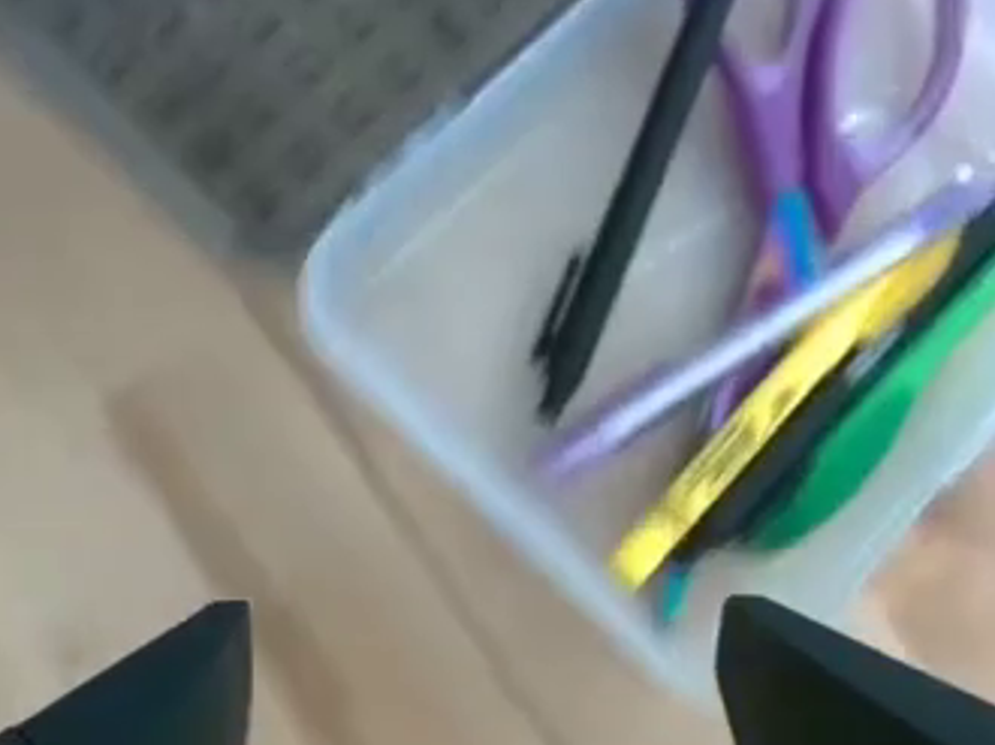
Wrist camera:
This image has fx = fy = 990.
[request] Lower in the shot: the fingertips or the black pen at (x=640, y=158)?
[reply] the fingertips
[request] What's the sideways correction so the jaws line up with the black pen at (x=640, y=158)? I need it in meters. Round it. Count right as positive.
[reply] +0.04
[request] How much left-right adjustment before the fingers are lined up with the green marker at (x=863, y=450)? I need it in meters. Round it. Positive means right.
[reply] +0.10
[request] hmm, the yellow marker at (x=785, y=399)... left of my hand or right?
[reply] right
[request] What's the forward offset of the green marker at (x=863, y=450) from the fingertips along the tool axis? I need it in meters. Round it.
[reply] 0.13
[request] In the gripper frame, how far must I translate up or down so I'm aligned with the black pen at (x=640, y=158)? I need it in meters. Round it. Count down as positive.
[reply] -0.05
